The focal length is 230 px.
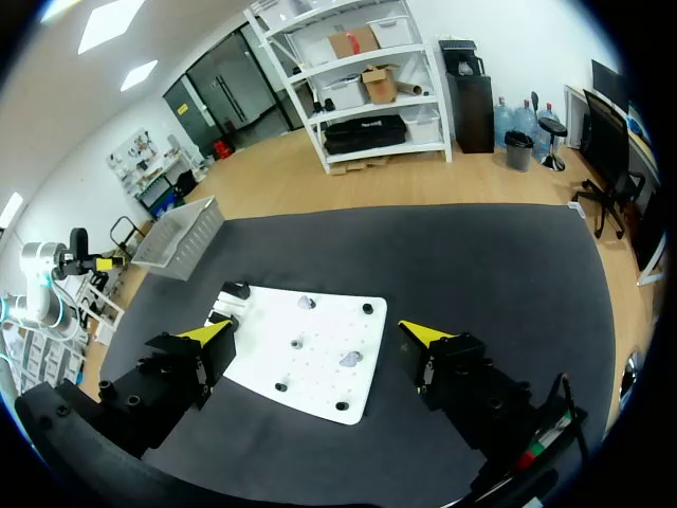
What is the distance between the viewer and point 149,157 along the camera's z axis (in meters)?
3.23

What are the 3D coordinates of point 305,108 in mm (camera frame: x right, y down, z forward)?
(-290, -2167, 3016)

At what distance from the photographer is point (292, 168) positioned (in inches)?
99.16

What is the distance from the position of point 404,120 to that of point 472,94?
0.64m

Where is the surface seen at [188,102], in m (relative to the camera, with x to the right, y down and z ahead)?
(-2.846, -3.062, 3.344)

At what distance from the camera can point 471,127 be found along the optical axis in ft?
4.47

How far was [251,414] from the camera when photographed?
0.730ft

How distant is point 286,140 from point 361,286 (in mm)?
3725

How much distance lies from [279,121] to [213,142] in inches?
69.16

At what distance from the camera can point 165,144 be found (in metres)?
3.54

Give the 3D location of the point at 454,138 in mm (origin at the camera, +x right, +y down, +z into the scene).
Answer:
(1278, -1068, 1733)

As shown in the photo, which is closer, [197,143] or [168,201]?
[168,201]

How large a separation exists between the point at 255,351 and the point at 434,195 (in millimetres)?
1517

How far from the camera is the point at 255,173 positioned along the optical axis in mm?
2915

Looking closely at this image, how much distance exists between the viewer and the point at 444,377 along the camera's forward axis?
0.06 metres

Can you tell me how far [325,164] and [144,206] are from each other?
3318mm

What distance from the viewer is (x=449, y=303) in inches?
9.26

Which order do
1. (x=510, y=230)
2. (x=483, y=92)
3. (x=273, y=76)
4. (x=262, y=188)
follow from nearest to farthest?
(x=510, y=230) → (x=483, y=92) → (x=262, y=188) → (x=273, y=76)

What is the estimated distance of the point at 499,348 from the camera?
171 millimetres

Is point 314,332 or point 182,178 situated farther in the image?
point 182,178

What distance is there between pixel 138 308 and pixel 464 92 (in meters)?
2.24

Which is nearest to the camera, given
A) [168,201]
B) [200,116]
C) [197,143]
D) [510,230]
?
[510,230]

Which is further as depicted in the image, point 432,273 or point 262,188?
point 262,188
